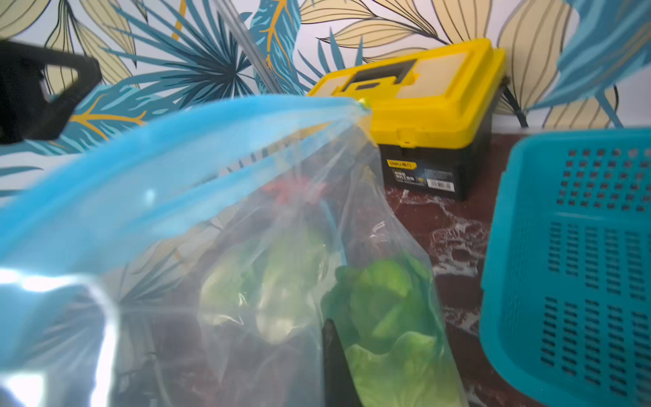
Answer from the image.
camera to the spot at (144, 40) distance pls
Roughly 556 mm

How far off is the spot at (154, 56) from whoever took this picture?
Roughly 575 mm

Estimate depth: the spot at (437, 63).
Roughly 343 mm

Estimate, in the real 3D scene, the distance from the spot at (449, 165) to the spot at (144, 40).
Roughly 725 mm

The spot at (513, 85): less than 720 mm from camera?
Yes

How much distance separates the camera from the spot at (497, 336)?
Roughly 191 mm

Estimate, in the real 3D scene, the distance from the spot at (513, 85) to the spot at (154, 56).
Roughly 789 mm

